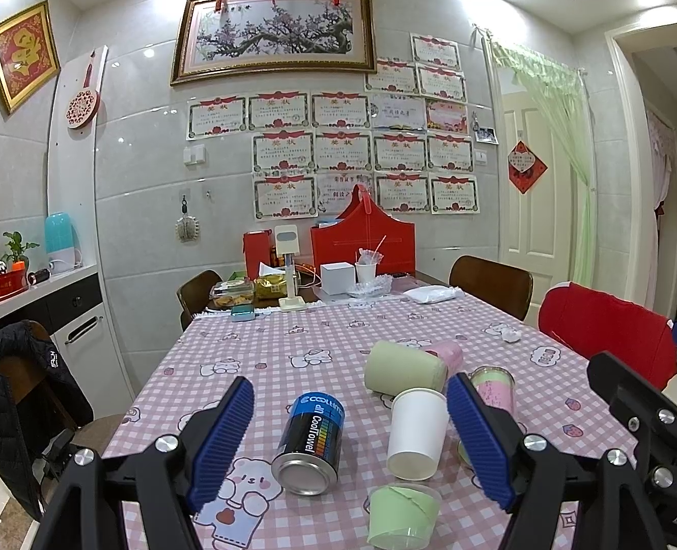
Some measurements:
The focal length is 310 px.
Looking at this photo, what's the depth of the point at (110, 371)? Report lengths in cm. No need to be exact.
I'd estimate 118 centimetres.

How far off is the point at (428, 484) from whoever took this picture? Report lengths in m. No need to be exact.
0.26 metres or so.

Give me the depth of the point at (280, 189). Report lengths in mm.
Depth: 1323 millimetres.

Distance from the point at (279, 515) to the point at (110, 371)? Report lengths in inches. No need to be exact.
roughly 57 inches

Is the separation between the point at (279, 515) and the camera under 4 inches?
nope

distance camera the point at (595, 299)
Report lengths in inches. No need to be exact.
Depth: 23 inches.

